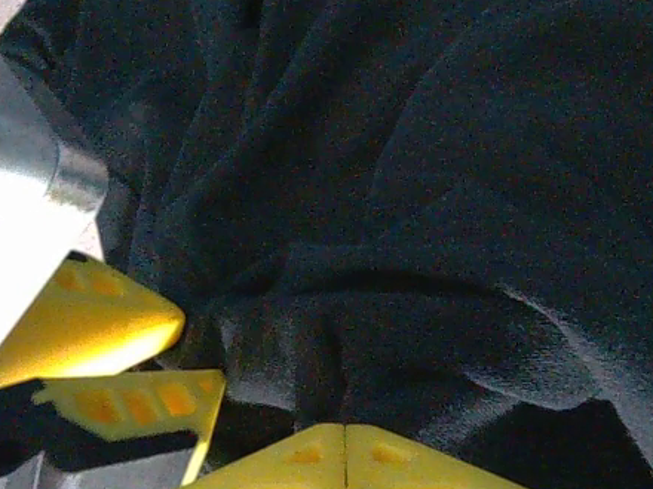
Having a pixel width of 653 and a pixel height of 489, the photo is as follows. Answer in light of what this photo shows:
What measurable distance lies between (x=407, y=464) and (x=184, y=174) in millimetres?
183

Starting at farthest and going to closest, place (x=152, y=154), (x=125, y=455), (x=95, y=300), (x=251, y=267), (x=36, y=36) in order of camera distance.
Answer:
(x=36, y=36), (x=152, y=154), (x=251, y=267), (x=95, y=300), (x=125, y=455)

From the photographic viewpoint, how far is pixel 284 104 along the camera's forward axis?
0.695 ft

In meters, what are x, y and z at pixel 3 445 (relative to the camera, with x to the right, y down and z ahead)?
(-0.061, 0.038, 0.111)

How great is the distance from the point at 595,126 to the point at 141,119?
0.196 m

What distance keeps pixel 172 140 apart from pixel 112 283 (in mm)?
95

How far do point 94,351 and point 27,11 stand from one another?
0.272 m

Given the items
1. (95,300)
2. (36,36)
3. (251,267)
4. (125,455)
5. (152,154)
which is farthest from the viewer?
(36,36)

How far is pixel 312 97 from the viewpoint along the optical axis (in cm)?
21.2

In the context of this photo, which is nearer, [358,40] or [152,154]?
[358,40]

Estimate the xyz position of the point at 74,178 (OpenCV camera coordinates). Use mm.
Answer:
(-40, -11, 93)

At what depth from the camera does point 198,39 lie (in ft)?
0.897

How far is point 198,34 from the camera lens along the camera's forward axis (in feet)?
0.855

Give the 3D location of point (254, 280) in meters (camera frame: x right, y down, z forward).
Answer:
(-0.023, 0.012, 0.191)

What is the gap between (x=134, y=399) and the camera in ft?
0.453

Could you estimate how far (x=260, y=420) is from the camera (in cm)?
17.6

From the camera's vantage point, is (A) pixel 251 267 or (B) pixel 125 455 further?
(A) pixel 251 267

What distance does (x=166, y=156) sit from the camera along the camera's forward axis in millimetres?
251

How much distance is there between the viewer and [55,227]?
0.097 meters

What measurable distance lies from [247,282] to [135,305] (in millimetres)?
36

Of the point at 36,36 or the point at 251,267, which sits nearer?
the point at 251,267

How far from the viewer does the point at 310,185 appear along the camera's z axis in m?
0.211

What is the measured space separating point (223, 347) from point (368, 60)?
0.373 ft
